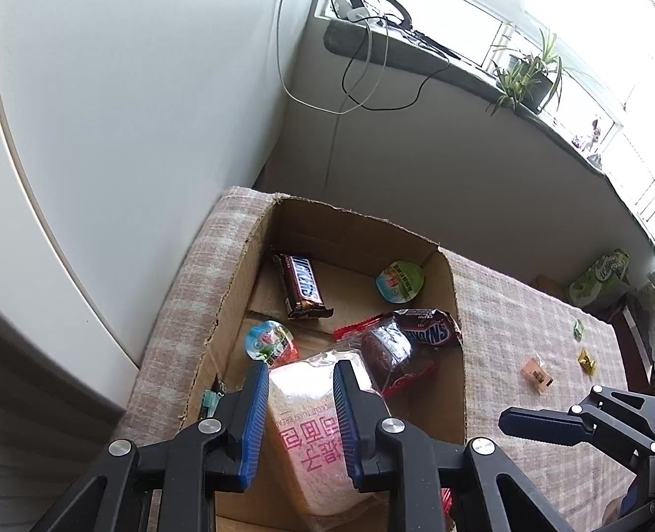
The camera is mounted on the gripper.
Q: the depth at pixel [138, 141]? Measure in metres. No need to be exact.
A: 0.14 metres.
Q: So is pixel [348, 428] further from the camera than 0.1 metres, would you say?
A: No.
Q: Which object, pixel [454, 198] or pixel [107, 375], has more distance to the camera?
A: Pixel [454, 198].
